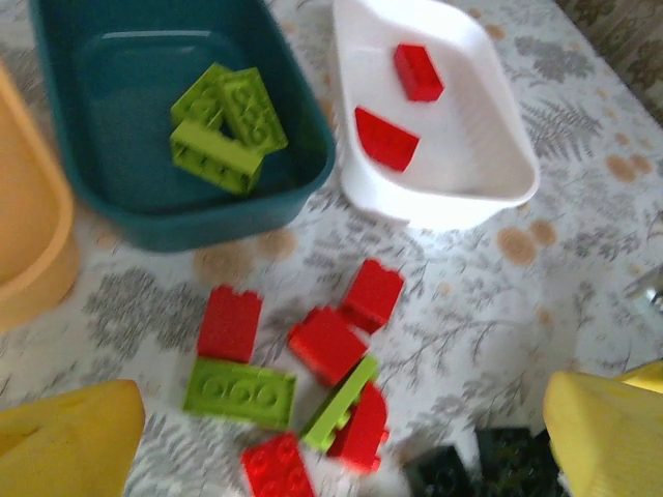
If this picture were rotated 90 degrees counterclockwise, which of the lime brick seen at 250,111 or the lime green lego seen at 242,392 would be further left? Answer: The lime brick
Cropping away the upper part of the picture bit by bit, which of the lime green lego seen at 242,392 or the lime brick seen at 250,111 is the last to remain? Answer: The lime green lego
Moving sideways, through which edge could the orange tub seen at 26,201 leave the frame after the shorter trip: left or right? Answer: Left
